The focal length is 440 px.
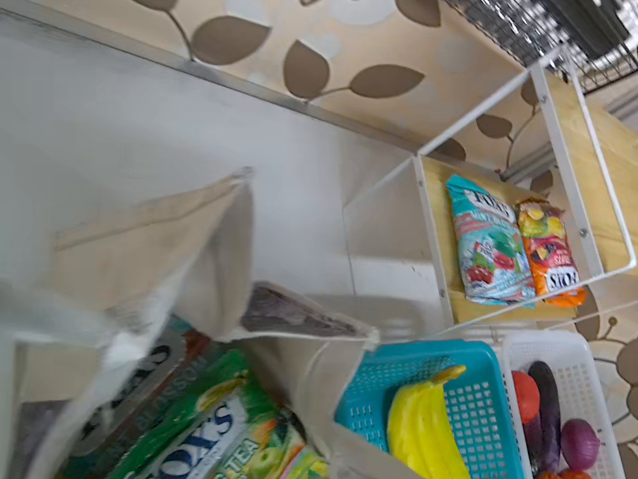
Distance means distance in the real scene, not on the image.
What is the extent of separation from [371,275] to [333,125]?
23.1 cm

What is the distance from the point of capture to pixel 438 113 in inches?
29.51

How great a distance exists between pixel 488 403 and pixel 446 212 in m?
0.248

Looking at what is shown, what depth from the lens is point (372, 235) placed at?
0.661 m

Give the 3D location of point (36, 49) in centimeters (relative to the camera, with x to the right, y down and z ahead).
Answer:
(-26.7, -17.3, 52.6)

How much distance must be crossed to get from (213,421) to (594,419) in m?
0.647

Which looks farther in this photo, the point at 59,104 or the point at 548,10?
the point at 59,104

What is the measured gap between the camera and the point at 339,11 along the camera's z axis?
56.8 centimetres

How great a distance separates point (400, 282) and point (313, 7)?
36.0 centimetres

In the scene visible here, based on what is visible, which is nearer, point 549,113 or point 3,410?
point 549,113

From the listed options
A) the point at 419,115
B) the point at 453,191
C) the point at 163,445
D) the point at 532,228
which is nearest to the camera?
the point at 163,445

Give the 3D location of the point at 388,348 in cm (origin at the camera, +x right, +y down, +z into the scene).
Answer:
(7.8, 11.2, 46.8)

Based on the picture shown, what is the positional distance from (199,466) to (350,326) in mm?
139

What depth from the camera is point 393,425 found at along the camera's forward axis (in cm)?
52.7

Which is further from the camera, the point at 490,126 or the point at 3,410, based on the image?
the point at 490,126

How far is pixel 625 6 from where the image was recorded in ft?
1.174

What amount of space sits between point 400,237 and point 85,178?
40.1 cm

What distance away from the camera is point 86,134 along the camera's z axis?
1.693 feet

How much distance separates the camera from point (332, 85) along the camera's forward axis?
68.3 centimetres

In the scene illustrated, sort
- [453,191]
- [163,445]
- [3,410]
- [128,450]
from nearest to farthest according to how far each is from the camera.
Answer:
1. [163,445]
2. [128,450]
3. [3,410]
4. [453,191]

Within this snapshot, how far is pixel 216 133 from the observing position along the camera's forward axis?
23.29 inches

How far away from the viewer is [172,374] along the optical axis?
36.1 cm

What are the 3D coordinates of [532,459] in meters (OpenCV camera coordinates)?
(0.326, 0.319, 0.602)
